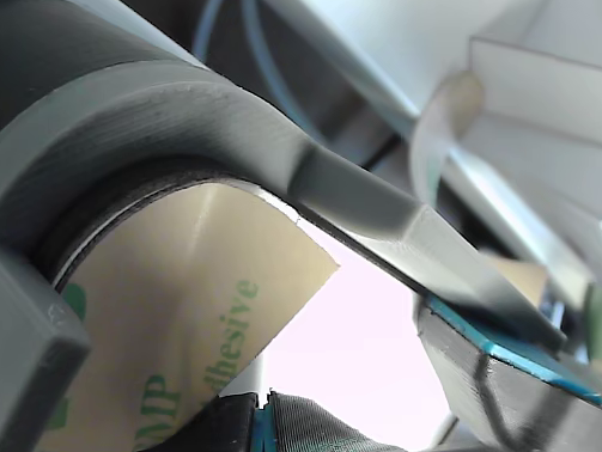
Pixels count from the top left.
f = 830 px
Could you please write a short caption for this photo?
A close-up of a tan sheet with green print beneath a curved grey part.

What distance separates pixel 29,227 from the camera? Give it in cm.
9 cm

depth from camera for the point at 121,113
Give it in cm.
10 cm

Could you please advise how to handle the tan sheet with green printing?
Gently, by its edges.

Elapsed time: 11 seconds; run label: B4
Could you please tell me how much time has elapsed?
11 seconds

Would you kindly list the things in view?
There is a curved grey part, a tan sheet with green lettering, a grey and teal piece, and some blurry white structures and blue cables behind.

